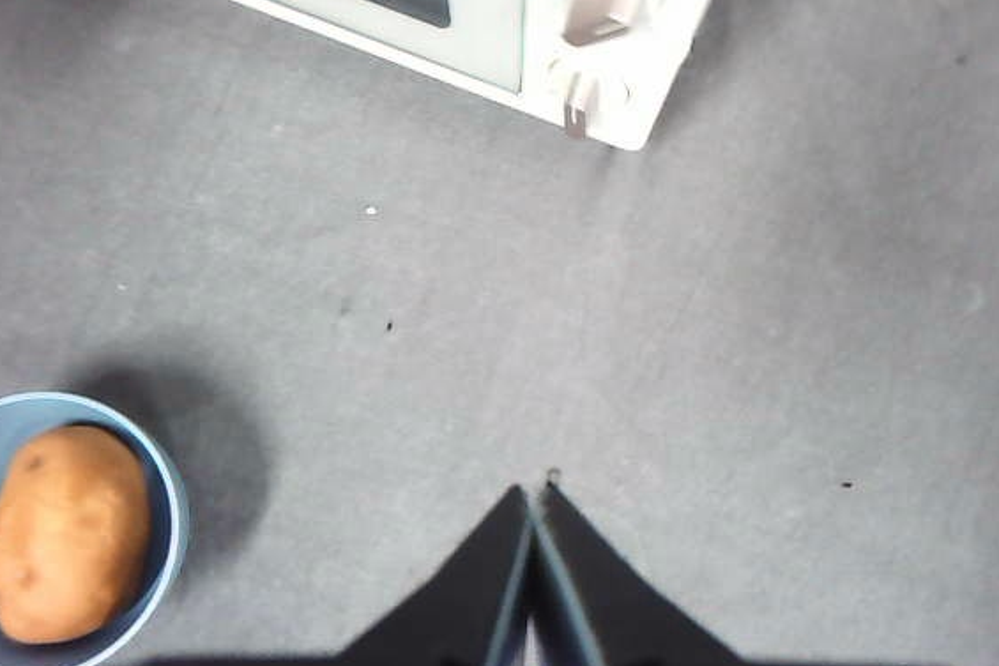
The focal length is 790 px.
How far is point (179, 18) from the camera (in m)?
0.421
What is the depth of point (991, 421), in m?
0.416
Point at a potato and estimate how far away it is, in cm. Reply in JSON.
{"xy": [68, 537], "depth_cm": 33.2}
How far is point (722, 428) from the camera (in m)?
0.409
